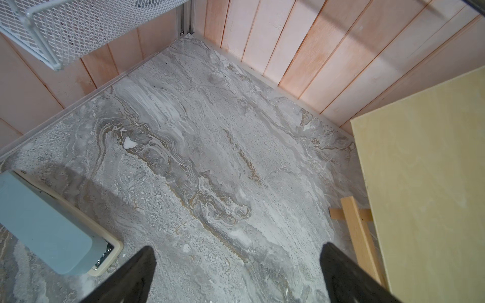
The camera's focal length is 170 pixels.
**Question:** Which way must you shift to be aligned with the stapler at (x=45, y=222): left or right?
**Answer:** The answer is left.

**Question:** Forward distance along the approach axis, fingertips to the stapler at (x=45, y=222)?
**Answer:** Something like 5.7 centimetres.

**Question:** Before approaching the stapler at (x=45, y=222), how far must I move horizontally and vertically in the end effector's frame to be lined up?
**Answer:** It's 18.9 centimetres left and 4.2 centimetres down.

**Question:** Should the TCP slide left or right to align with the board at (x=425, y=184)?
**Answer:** Right, no doubt.

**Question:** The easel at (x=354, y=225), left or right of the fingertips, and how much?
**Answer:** Looks like 17.3 centimetres right.

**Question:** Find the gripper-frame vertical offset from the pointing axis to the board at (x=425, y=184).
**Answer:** The gripper should go 3.8 centimetres down.

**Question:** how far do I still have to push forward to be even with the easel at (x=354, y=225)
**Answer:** Approx. 11.8 centimetres.

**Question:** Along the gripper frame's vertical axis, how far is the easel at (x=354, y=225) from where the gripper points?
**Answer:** Move the gripper 11.5 centimetres down.

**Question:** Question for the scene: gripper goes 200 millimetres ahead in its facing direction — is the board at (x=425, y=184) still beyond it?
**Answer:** no

